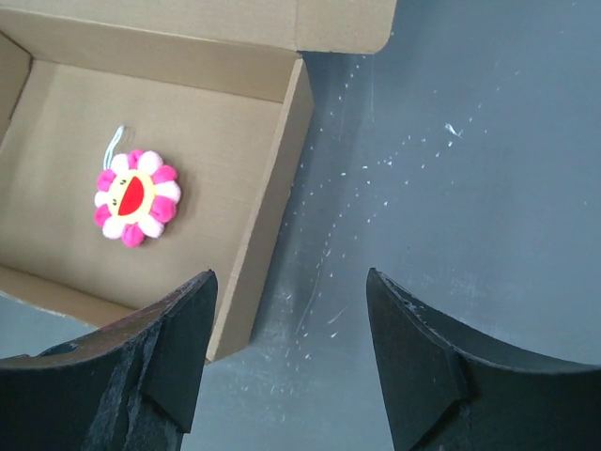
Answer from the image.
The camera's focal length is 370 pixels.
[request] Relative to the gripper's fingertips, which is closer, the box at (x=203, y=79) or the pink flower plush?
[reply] the pink flower plush
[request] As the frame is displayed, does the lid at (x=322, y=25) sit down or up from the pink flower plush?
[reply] up
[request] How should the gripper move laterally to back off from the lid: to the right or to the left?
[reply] left
